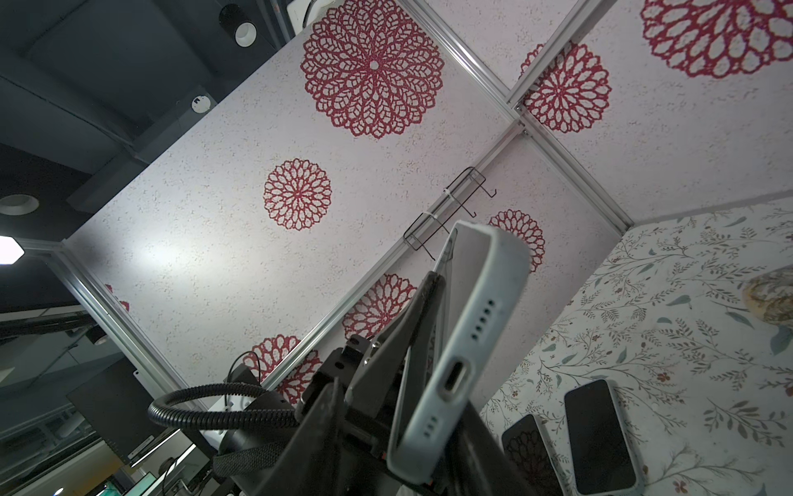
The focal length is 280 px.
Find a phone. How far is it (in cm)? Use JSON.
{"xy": [601, 455], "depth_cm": 34.3}
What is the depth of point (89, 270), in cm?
64.3
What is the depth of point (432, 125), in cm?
73.7
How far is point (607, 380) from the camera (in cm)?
41.0
